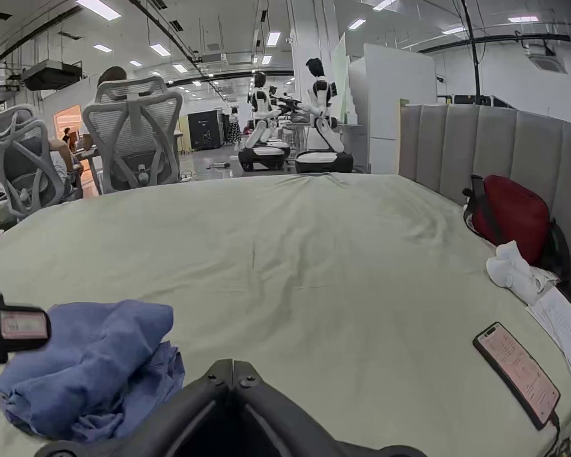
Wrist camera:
Give me the range from the camera to pixel (x=232, y=298). [centimetres] Answer in JSON. Answer: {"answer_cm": 32}
the depth at pixel (x=205, y=246) in centimetres? Answer in JSON. Answer: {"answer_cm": 46}
In this picture, how far from the camera is pixel (x=134, y=177) in centimetres? Answer in JSON. Answer: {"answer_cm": 113}
